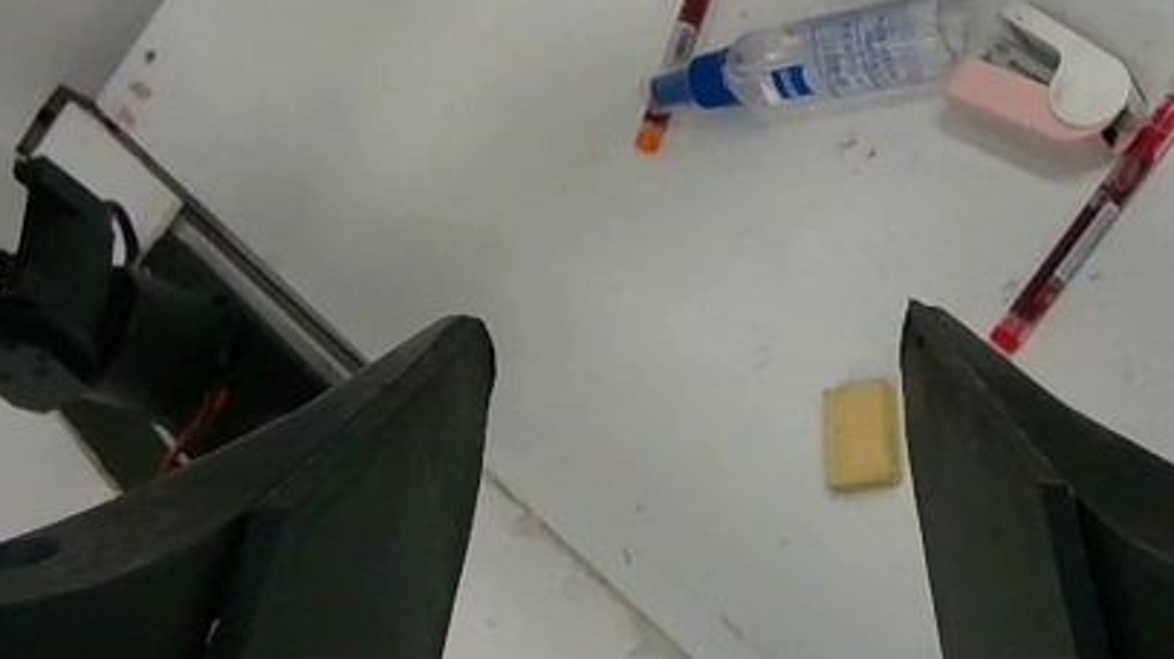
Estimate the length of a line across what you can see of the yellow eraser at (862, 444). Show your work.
Real size: about 3.5 cm
Edges: (857, 383), (866, 490)
Size in the image = sqrt((866 - 857)^2 + (490 - 383)^2) = 107 px
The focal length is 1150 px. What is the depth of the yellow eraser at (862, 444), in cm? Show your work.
Depth = focal length * real size / size in the image = 1150 * 3.5 / 107 = 37.6 cm
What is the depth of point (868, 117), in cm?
43.1
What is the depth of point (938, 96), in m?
0.418
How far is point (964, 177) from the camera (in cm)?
40.0
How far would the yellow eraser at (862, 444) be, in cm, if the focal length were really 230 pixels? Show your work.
Depth = focal length * real size / size in the image = 230 * 3.5 / 107 = 7.5 cm
